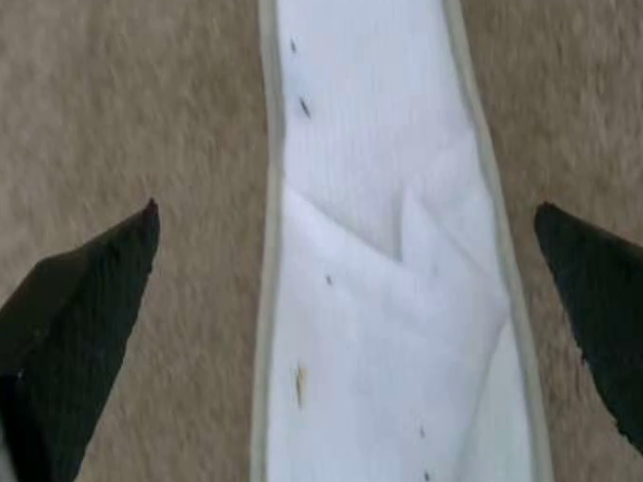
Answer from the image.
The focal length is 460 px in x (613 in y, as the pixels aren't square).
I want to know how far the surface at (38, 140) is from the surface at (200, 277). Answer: about 3.8 in
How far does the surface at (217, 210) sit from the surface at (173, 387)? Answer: about 2.4 in
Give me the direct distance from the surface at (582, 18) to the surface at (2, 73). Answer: about 10.9 in
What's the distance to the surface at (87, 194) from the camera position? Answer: about 8.4 in
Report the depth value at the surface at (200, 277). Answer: about 8.0 in
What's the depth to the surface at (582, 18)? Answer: about 8.0 in
